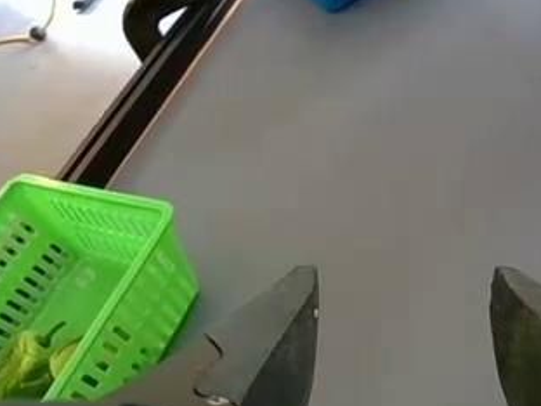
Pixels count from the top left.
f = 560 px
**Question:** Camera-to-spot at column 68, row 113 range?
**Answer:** The estimated depth of the spot at column 68, row 113 from the camera is 224.6 cm.

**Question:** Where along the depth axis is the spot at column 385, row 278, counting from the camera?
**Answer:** Measured from the camera, the spot at column 385, row 278 is 25.5 cm away.

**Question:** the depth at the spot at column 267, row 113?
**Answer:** The spot at column 267, row 113 lies at roughly 36.2 cm from the camera.

